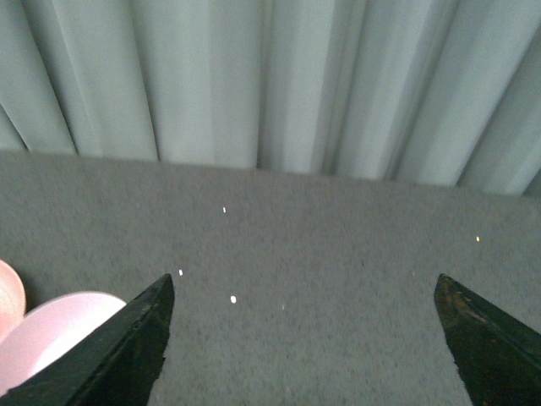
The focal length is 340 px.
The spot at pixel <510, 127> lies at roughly fifty-six centimetres from the camera.
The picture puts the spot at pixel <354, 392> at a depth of thirty-two centimetres.
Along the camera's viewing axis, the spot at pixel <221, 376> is thirty-two centimetres out.
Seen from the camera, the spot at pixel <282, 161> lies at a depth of sixty-one centimetres.
